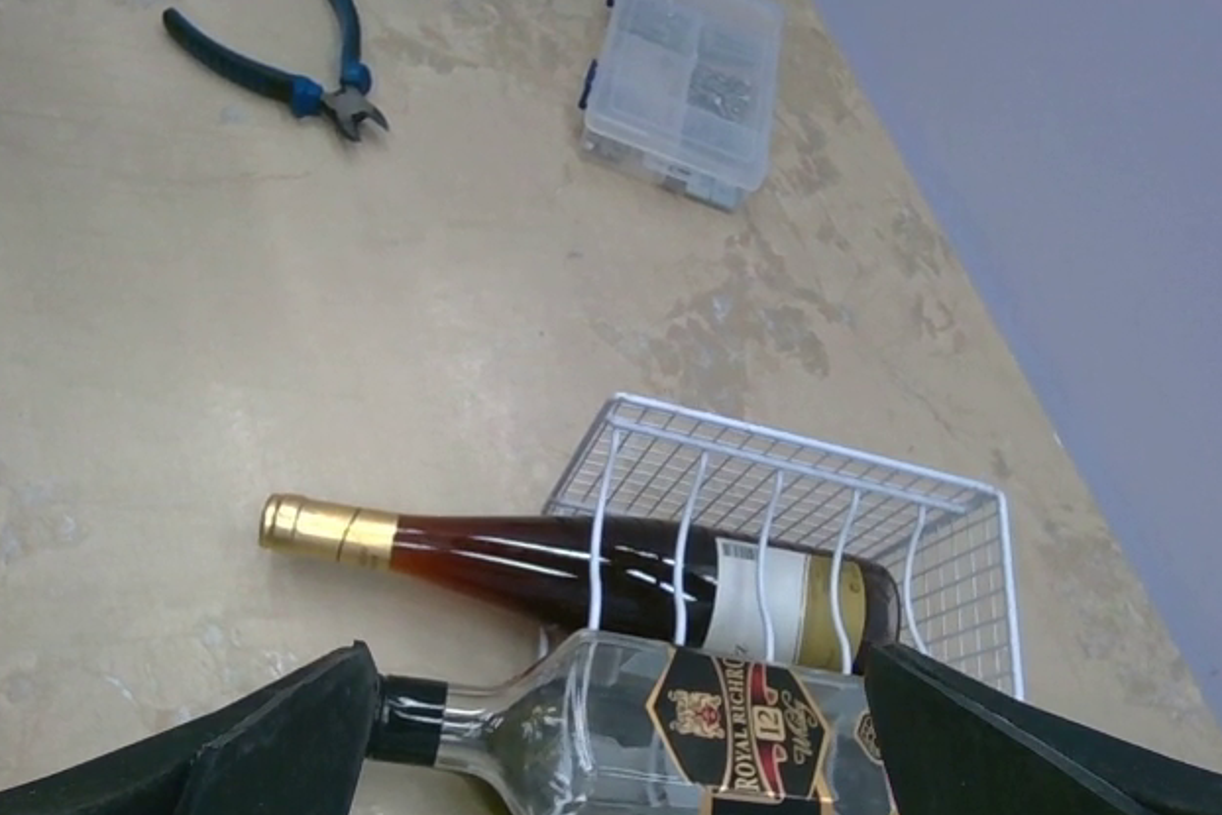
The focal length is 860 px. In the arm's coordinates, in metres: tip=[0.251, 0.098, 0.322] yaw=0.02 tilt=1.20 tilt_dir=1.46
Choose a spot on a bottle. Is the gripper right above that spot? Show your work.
Bottle: at (651, 747)
Going straight down, the gripper lands at: (470, 759)
Error right in the picture ≈ 0.055 m
Error up in the picture ≈ 0.003 m
Picture right, in the arm's axes = (cos(yaw), sin(yaw)) = (cos(0.02), sin(0.02)) = (1.000, 0.020)
Picture up, in the arm's axes = (-sin(yaw), cos(yaw)) = (-0.020, 1.000)
Move = error right * picture right + error up * picture up = 0.055 * (1.000, 0.020) + 0.003 * (-0.020, 1.000) = (0.055, 0.004) m
Goal = tip + move = (0.251, 0.098) + (0.055, 0.004) = (0.306, 0.102) m
Length of the move = sqrt(0.055^2 + 0.004^2) = 0.055 m
Lined up (within 0.02 m)? 0.055 >= 0.02, so no
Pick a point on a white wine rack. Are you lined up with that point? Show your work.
White wine rack: at (934, 533)
Going straight down, the gripper lands at: (470, 759)
Error right in the picture ≈ 0.245 m
Error up in the picture ≈ 0.124 m
Picture right, in the arm's axes = (cos(yaw), sin(yaw)) = (cos(0.02), sin(0.02)) = (1.000, 0.020)
Picture up, in the arm's axes = (-sin(yaw), cos(yaw)) = (-0.020, 1.000)
Move = error right * picture right + error up * picture up = 0.245 * (1.000, 0.020) + 0.124 * (-0.020, 1.000) = (0.243, 0.129) m
Goal = tip + move = (0.251, 0.098) + (0.243, 0.129) = (0.494, 0.227) m
Length of the move = sqrt(0.243^2 + 0.129^2) = 0.275 m
Lined up (within 0.02 m)? 0.275 >= 0.02, so no
